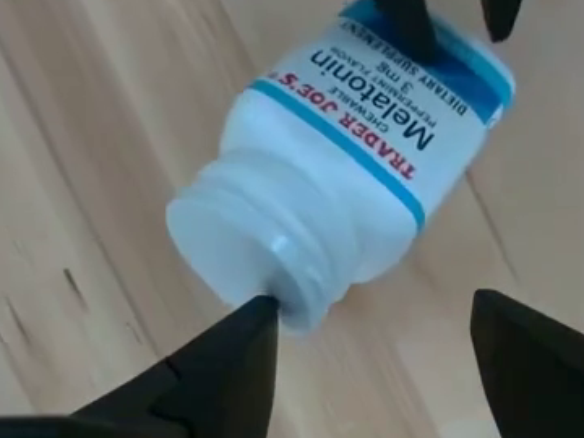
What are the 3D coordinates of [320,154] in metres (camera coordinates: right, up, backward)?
(0.006, 0.013, -0.104)

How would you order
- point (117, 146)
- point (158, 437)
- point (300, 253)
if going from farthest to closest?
point (117, 146) > point (300, 253) > point (158, 437)

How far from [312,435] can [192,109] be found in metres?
0.116

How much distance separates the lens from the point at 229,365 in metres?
0.073

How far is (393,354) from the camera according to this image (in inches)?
6.62

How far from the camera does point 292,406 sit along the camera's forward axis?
0.577 ft

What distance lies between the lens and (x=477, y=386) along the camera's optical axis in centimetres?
16.3

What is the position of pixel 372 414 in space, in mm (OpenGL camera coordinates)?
(27, -64, -171)

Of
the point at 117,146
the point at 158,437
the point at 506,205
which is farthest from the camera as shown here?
the point at 117,146

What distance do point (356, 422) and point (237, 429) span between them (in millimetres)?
108

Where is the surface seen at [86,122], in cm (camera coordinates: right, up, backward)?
(-7.0, 3.3, -18.6)

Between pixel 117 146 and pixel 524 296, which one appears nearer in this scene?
pixel 524 296

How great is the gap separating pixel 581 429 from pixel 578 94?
0.389 feet

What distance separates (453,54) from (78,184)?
0.135 meters

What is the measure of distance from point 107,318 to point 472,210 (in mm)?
129

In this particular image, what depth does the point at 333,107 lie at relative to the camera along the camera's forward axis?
0.106 m

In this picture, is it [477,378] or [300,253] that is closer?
[300,253]

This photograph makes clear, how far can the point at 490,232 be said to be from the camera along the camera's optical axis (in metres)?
0.160

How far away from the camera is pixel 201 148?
6.98 inches

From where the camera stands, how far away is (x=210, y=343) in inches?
3.19

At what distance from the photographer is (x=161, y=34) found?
178mm

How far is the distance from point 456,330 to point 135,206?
0.114m
